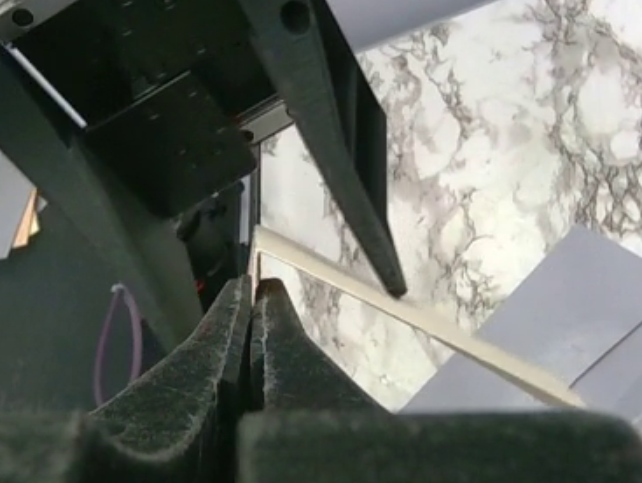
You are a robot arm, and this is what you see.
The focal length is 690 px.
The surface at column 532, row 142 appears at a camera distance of 64 centimetres.
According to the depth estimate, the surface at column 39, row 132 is 19 centimetres from the camera.
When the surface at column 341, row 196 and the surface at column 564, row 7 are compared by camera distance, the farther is the surface at column 564, row 7.
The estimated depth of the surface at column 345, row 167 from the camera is 18 centimetres.
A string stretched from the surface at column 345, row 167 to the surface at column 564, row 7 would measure 62 centimetres.
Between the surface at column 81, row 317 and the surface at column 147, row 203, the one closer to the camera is the surface at column 147, row 203.
